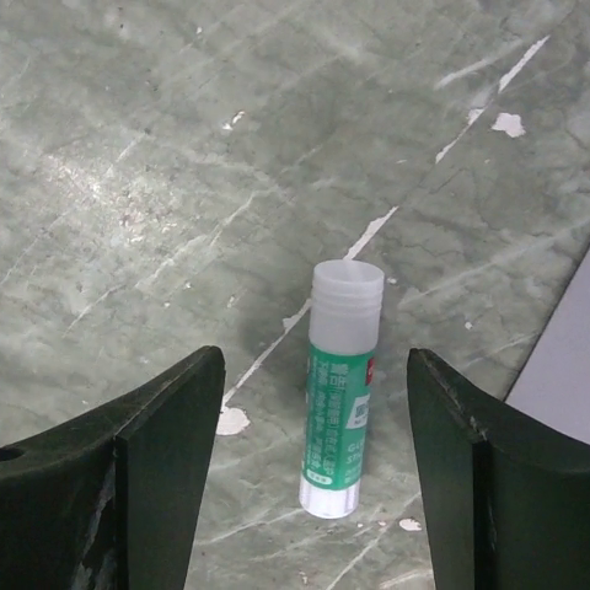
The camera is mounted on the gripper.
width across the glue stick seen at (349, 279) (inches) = 0.7
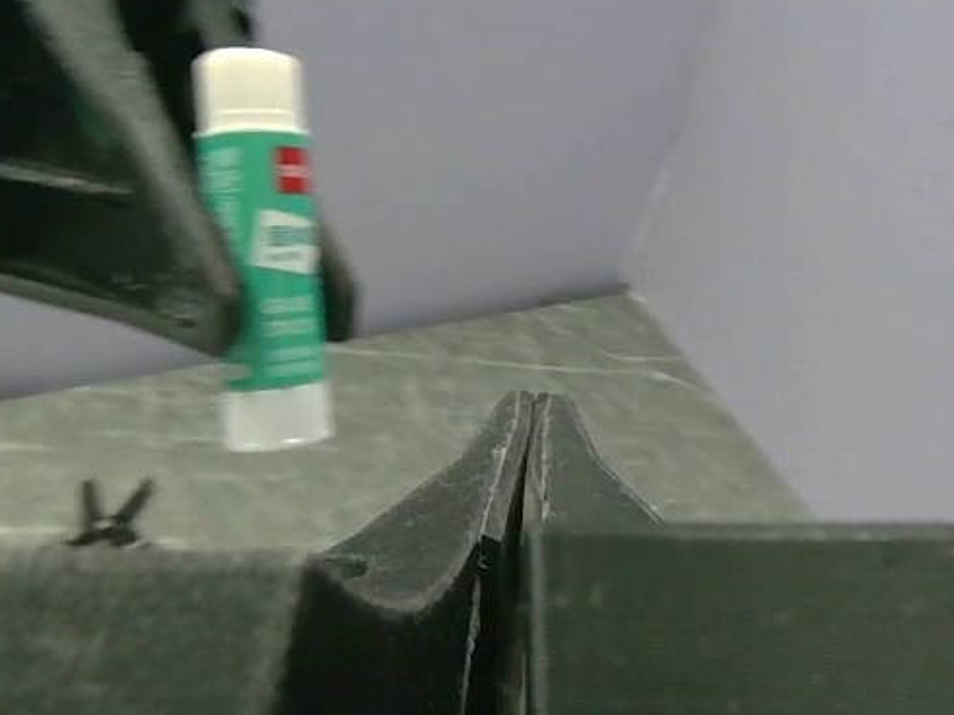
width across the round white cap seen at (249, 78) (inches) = 0.8
